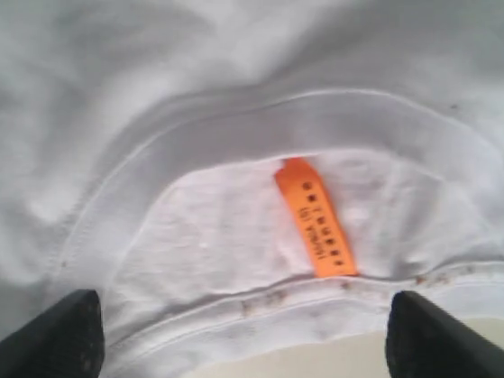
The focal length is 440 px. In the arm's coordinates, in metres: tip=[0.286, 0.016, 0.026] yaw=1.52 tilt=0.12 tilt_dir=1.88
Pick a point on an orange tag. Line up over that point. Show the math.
Orange tag: at (302, 187)
Where the gripper would land: (234, 262)
Offset right in the image ~ 0.020 m
Offset up in the image ~ 0.029 m
Image right, in the arm's axes = (cos(yaw), sin(yaw)) = (cos(1.52), sin(1.52)) = (0.051, 0.999)
Image up, in the arm's axes = (-sin(yaw), cos(yaw)) = (-0.999, 0.051)
Move = offset right * image right + offset up * image up = 0.020 * (0.051, 0.999) + 0.029 * (-0.999, 0.051) = (-0.028, 0.021) m
New position = tip + move = (0.286, 0.016) + (-0.028, 0.021) = (0.258, 0.037) m
Distance to move = sqrt((-0.028)**2 + 0.021**2) = 0.035 m
Lined up to begin with (within 0.02 m)? 0.035 >= 0.02, so no
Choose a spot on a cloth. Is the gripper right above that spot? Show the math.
Cloth: at (128, 128)
Where the gripper would land: (234, 262)
Offset right in the image ~ -0.033 m
Offset up in the image ~ 0.046 m
Image right, in the arm's axes = (cos(yaw), sin(yaw)) = (cos(1.52), sin(1.52)) = (0.051, 0.999)
Image up, in the arm's axes = (-sin(yaw), cos(yaw)) = (-0.999, 0.051)
Move = offset right * image right + offset up * image up = -0.033 * (0.051, 0.999) + 0.046 * (-0.999, 0.051) = (-0.048, -0.031) m
New position = tip + move = (0.286, 0.016) + (-0.048, -0.031) = (0.238, -0.015) m
Distance to move = sqrt((-0.048)**2 + (-0.031)**2) = 0.057 m
Lined up (within 0.02 m)? 0.057 >= 0.02, so no
